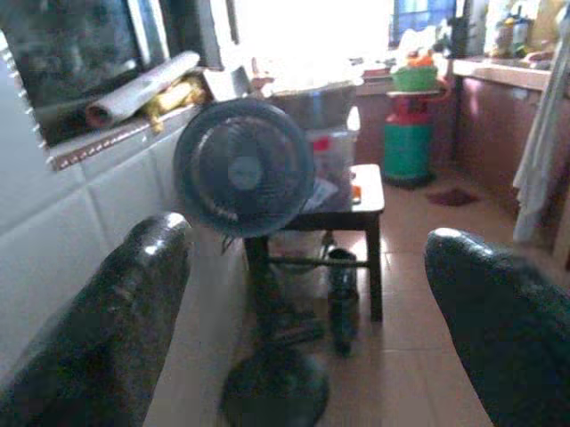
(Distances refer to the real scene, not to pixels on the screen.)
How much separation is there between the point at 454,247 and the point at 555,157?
1.51 m

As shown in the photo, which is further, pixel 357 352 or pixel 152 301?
pixel 357 352

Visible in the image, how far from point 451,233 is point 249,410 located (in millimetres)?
922

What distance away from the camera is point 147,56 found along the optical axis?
2.505 ft

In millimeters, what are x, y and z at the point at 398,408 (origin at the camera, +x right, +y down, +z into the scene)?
(275, 489, 900)

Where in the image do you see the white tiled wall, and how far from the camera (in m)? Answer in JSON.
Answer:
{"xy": [80, 223], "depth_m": 0.463}

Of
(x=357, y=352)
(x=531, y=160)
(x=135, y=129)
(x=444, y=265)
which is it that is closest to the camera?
(x=444, y=265)

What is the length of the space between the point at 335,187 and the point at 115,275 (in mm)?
902

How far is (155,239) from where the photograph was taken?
0.08 meters

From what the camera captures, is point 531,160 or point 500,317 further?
point 531,160

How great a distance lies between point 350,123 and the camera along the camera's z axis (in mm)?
928

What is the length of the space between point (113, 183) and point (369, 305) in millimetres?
964

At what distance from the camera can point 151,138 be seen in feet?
2.16

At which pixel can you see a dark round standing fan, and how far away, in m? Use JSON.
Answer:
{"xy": [245, 167], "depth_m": 0.594}

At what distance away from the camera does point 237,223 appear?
63.5 cm

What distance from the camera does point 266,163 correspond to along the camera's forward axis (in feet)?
2.00

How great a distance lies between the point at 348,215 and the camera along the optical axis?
3.203ft

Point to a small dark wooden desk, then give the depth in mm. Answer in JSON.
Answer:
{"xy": [350, 203], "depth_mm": 973}

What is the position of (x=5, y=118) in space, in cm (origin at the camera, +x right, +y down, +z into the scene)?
(-28.8, -9.6, 36.8)

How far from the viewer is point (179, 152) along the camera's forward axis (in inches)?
23.15
